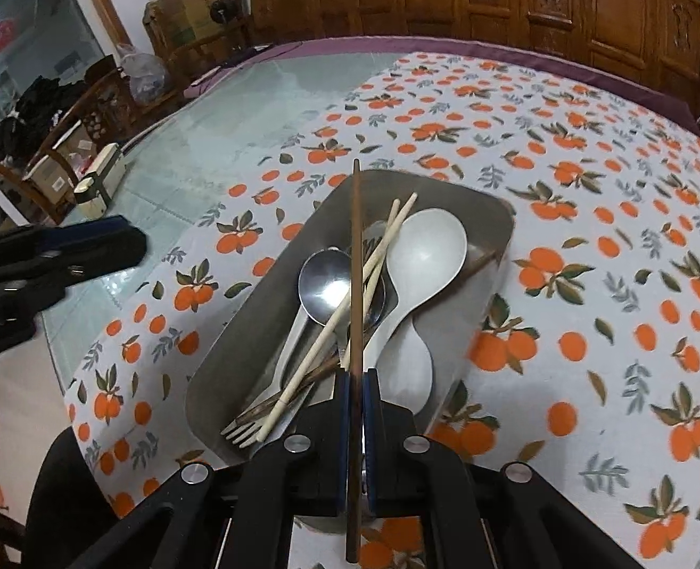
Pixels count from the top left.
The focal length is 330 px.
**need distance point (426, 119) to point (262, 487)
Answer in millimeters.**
403

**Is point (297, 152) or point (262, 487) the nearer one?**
point (262, 487)

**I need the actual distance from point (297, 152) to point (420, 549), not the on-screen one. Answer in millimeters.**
395

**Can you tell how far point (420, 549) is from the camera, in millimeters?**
131

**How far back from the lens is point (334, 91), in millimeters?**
479

